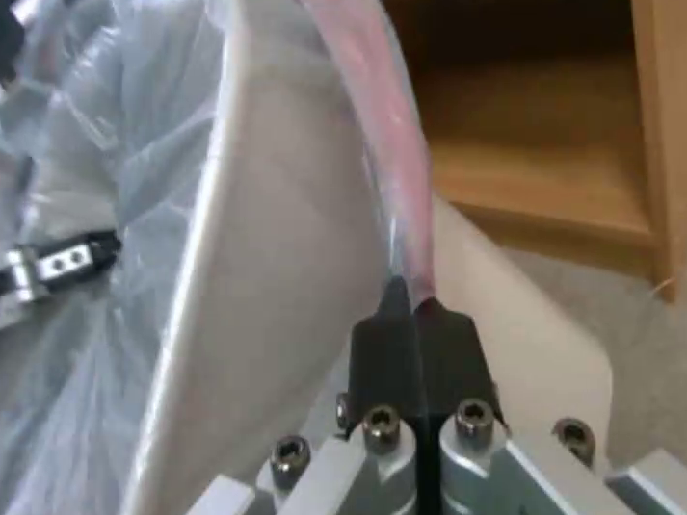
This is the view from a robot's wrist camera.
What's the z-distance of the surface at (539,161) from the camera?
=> 517 mm.
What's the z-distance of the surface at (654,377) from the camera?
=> 417 mm.
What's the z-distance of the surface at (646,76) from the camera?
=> 323 mm.
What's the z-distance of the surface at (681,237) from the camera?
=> 430 mm.
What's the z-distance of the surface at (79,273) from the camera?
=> 291 mm.
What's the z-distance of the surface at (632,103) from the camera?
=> 486 mm.
